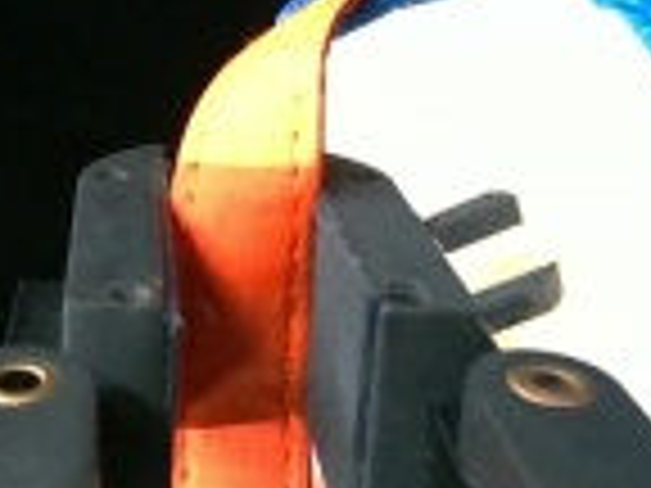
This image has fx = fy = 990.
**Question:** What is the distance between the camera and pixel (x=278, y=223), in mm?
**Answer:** 98 millimeters

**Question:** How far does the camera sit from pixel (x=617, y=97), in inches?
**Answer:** 18.9 inches

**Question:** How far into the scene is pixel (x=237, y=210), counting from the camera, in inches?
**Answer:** 3.9 inches

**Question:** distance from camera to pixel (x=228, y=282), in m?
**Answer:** 0.100 meters

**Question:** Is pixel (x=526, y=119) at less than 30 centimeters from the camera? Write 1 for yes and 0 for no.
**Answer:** 0

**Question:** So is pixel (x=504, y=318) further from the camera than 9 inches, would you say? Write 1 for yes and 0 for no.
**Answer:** 1

